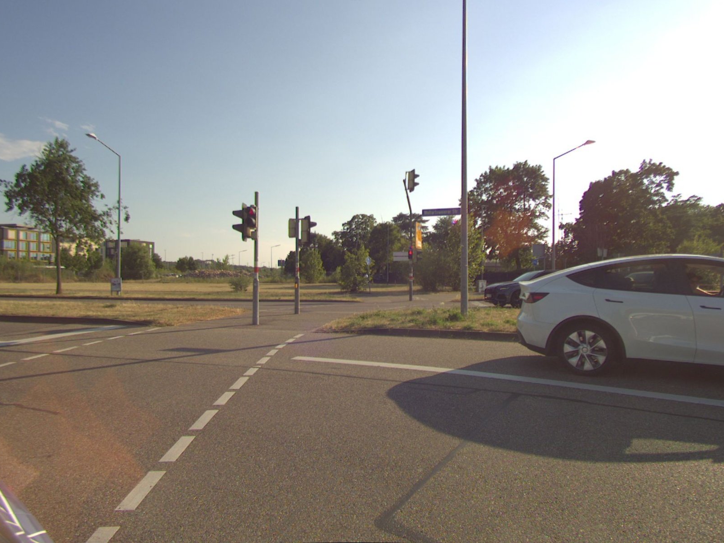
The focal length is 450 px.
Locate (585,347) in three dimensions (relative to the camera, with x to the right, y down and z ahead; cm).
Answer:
(296, 99, 602)

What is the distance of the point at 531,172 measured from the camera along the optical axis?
234ft

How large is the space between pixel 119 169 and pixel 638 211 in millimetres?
54243

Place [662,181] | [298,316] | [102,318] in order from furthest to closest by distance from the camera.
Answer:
[662,181] → [298,316] → [102,318]

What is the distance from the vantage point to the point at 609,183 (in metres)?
59.8

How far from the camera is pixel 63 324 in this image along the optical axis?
40.5 ft

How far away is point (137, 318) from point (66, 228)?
25927 millimetres

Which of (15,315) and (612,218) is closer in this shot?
(15,315)

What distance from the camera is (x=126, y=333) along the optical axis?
409 inches

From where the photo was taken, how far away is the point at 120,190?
31025mm

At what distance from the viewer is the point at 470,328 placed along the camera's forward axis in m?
9.63

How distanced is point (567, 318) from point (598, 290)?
0.56m

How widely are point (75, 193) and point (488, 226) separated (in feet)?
192

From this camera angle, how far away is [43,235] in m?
33.7

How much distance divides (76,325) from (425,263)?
26622 mm

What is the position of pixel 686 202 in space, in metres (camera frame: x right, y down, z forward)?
(55.82, -11.47, 77.98)

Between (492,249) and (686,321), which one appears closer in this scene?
(686,321)

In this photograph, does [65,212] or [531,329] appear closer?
[531,329]

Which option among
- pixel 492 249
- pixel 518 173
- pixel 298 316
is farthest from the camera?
pixel 492 249

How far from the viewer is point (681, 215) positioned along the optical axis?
71707 millimetres

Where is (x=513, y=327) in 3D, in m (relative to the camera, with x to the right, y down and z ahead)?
(2.17, 0.78, 6.50)

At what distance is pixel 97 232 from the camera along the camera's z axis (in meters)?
31.3

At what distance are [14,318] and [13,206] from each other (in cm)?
2389
